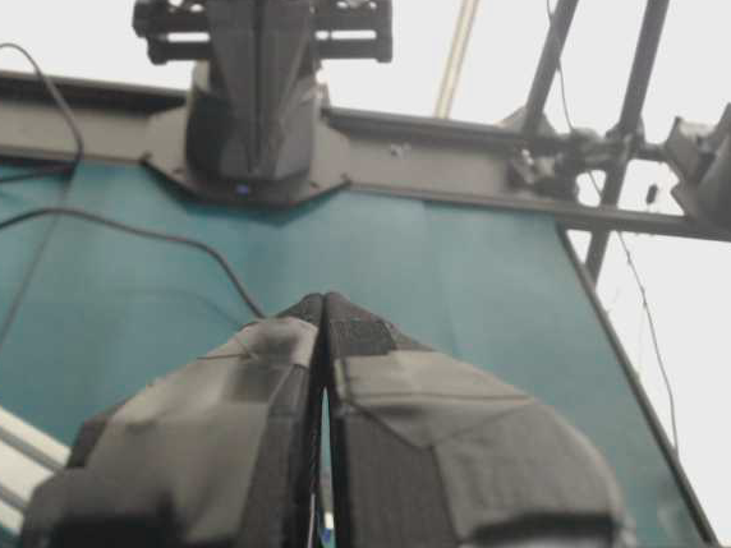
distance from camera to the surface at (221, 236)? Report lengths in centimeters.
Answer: The surface at (221, 236) sits about 69.9 cm away.
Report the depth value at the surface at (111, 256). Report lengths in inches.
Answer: The surface at (111, 256) sits about 25.6 in away.
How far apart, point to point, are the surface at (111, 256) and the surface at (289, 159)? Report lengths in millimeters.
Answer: About 194 mm, straight-line.
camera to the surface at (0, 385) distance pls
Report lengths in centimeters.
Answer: Estimated at 52.4 cm.
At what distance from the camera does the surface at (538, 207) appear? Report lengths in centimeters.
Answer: I'd estimate 82.7 cm.
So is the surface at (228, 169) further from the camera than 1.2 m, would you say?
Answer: no
